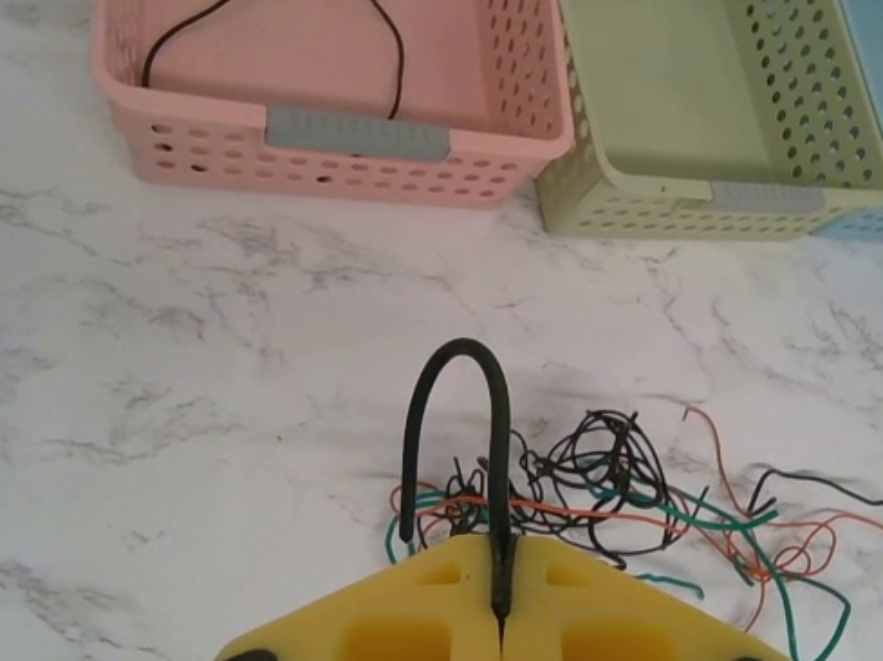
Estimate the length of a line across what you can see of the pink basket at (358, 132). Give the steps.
Physical size ≈ 21.1 cm
Opposite edges: (92, 68), (564, 68)
Apparent size = 564 - 92 = 472 px
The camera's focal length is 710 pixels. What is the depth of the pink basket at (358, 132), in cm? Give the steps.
Distance from the camera = focal length * physical size / apparent size = 710 * 21.1 / 472 = 31.7 cm
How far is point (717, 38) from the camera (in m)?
0.522
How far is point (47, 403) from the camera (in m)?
0.304
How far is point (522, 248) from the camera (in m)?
0.413
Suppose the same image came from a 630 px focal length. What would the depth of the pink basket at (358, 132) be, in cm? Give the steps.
Distance from the camera = focal length * physical size / apparent size = 630 * 21.1 / 472 = 28.2 cm
